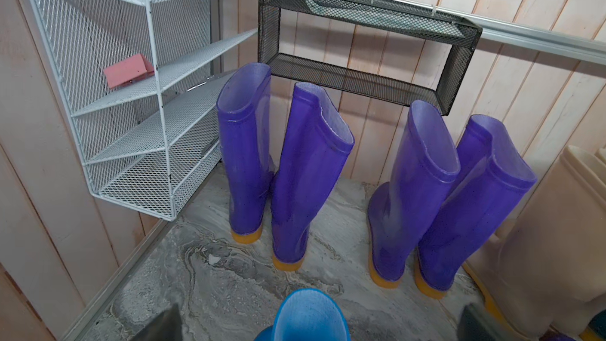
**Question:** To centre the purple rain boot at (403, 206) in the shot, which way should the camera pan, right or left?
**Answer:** right

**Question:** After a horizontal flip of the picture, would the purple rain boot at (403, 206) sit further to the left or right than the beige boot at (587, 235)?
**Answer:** right

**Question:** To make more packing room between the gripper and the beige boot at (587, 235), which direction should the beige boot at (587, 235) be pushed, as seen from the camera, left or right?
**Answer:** right

